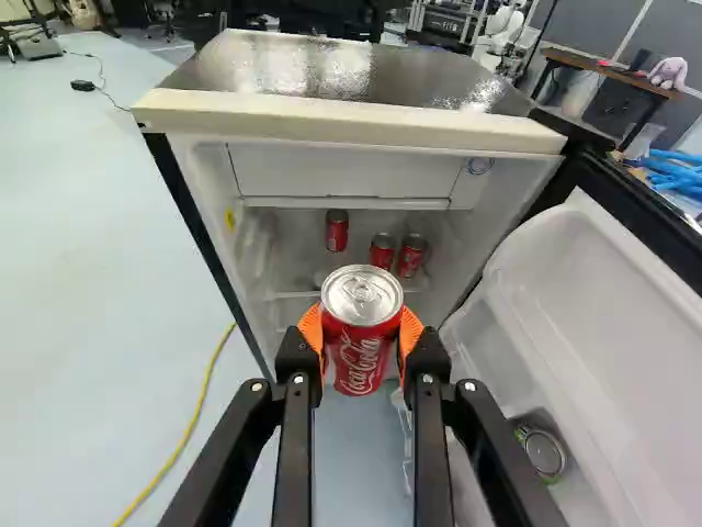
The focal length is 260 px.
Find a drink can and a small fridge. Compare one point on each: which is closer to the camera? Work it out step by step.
Drink can: pixel (412, 249), depth ≈ 58.4 cm
Small fridge: pixel (556, 282), depth ≈ 32.1 cm
Comparison: 32.1 < 58.4
Closer to the camera: small fridge
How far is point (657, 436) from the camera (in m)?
0.225
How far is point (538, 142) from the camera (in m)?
0.286
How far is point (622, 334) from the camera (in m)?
0.254
